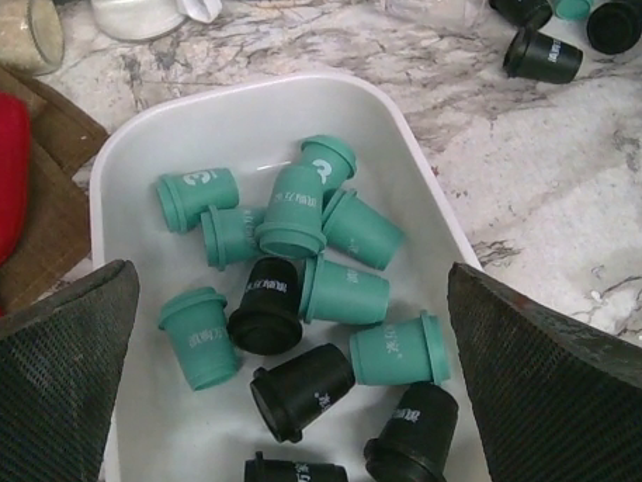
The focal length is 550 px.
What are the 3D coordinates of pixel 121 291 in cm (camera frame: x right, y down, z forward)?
(-5.0, 1.3, 13.6)

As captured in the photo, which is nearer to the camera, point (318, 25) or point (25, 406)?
point (25, 406)

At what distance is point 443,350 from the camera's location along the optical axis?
250 millimetres

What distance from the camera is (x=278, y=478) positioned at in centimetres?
22.6

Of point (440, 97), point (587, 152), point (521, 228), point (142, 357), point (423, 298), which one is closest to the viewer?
point (142, 357)

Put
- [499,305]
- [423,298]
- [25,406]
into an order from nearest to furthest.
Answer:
[25,406]
[499,305]
[423,298]

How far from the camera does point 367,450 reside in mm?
237

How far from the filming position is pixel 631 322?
29.2cm

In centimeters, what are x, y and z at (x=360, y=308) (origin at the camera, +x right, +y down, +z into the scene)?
(1.9, 3.2, 27.0)

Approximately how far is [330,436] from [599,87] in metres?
0.294

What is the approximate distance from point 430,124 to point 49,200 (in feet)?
0.822

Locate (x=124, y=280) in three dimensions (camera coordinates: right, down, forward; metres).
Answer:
(-0.050, 0.010, 0.138)

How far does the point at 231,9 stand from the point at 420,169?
26.1 cm

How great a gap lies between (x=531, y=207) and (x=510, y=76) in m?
0.108

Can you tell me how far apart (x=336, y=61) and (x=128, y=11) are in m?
0.165

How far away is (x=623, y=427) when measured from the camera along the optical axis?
0.073 m

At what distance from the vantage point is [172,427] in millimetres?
261

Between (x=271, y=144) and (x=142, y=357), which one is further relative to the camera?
(x=271, y=144)

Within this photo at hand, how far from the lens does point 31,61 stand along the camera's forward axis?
1.228 feet

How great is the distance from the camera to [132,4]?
40.2cm

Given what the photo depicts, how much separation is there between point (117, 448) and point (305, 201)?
138mm

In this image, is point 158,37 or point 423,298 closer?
point 423,298

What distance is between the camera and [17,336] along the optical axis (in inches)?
3.56
